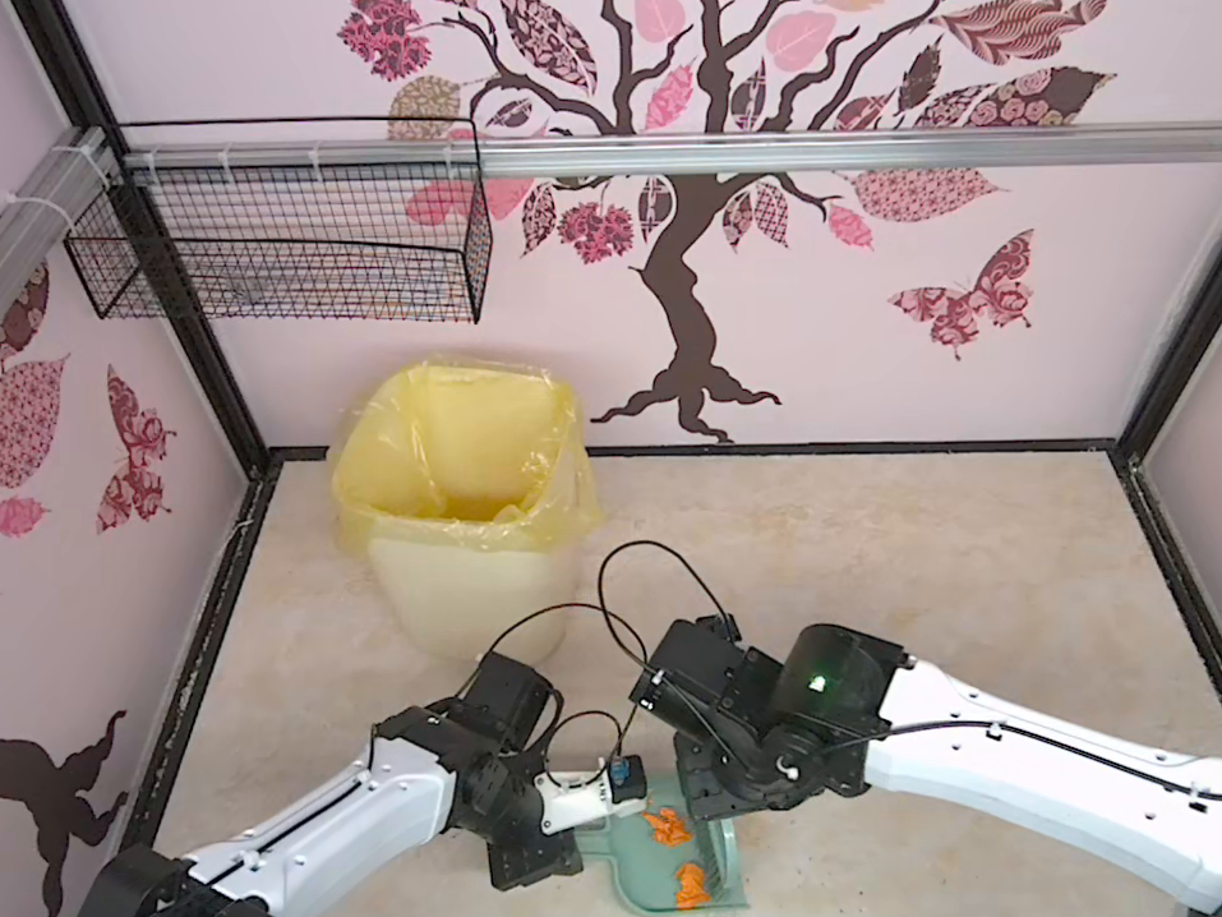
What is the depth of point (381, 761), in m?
0.593
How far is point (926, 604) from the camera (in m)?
1.077
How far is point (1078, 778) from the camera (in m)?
0.463
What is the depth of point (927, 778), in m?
0.494
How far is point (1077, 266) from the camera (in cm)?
110.3
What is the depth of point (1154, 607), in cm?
108.0
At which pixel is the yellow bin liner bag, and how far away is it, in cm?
(432, 452), 99.9 cm
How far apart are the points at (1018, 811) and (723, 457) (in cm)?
78.5
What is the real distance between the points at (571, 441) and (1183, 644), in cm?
73.0
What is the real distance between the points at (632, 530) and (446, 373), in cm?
32.2
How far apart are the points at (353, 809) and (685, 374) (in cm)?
78.0
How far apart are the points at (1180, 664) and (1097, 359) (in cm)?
41.4
